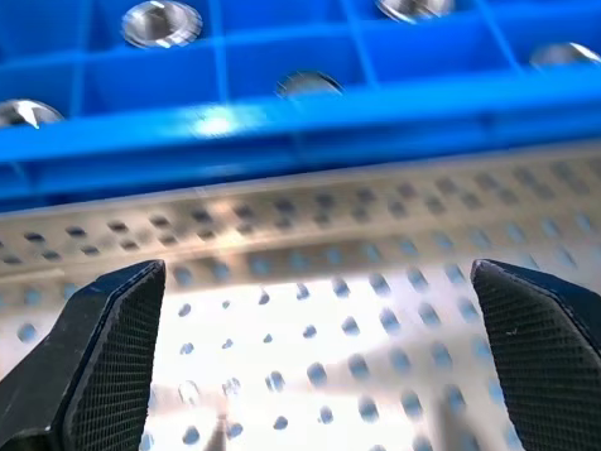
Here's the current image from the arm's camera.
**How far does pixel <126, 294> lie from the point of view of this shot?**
Looks like 7.9cm.

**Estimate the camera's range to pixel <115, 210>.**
The depth is 15.3cm.

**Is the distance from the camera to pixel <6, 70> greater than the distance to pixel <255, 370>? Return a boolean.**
True

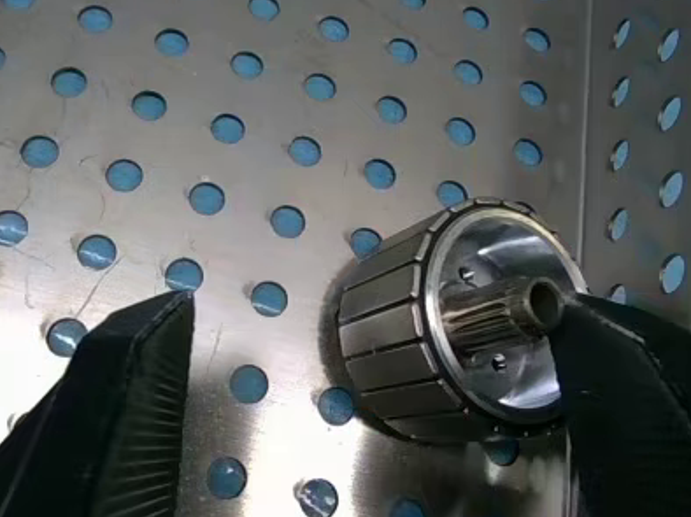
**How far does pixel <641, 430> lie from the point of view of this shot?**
Looks like 7.9cm.

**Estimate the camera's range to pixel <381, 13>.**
The depth is 15.2cm.

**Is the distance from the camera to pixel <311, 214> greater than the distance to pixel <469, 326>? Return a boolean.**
True

